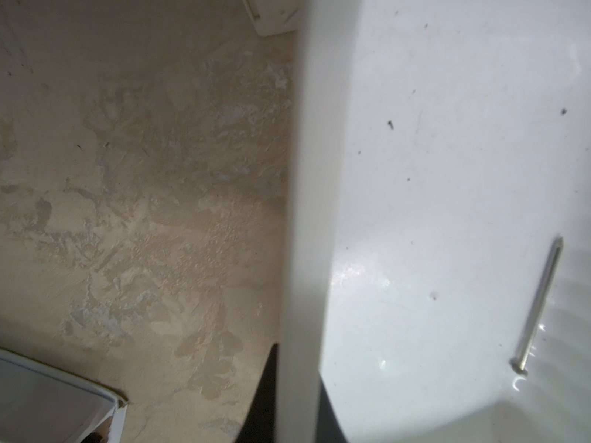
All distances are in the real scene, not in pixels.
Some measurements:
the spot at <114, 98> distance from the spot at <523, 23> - 19 cm
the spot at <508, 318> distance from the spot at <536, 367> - 3 cm
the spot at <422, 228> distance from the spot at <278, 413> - 9 cm
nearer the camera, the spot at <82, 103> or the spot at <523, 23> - the spot at <523, 23>
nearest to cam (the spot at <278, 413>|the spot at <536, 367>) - the spot at <278, 413>
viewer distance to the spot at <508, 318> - 13 cm
